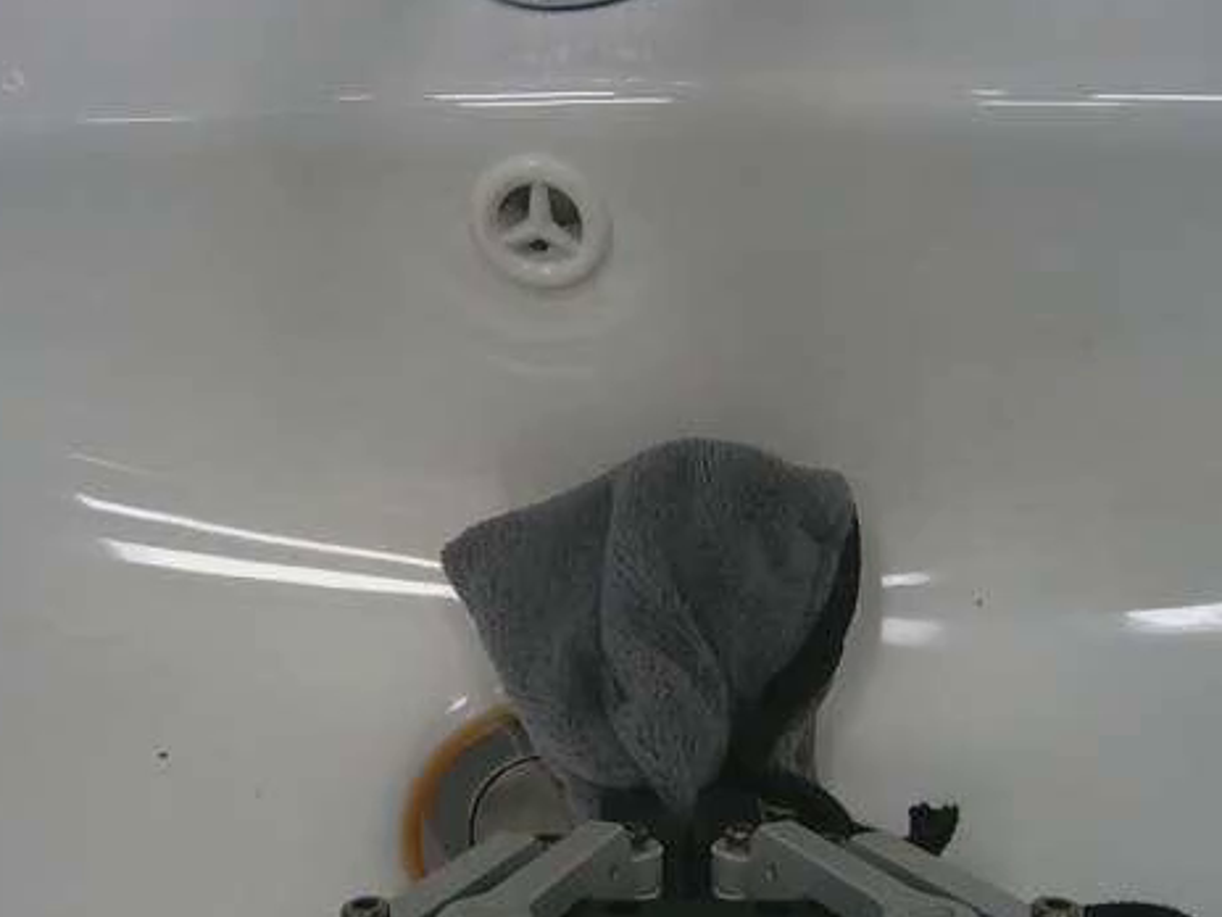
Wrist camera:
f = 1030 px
- For my lab report, what is the width of the drain at pixel (x=538, y=222)? In centimeters, please.
= 2.9
- Please determine how far apart the drain at pixel (x=538, y=222) and the washbasin at pixel (x=1075, y=243) are. In centimeters, please.
= 10.7
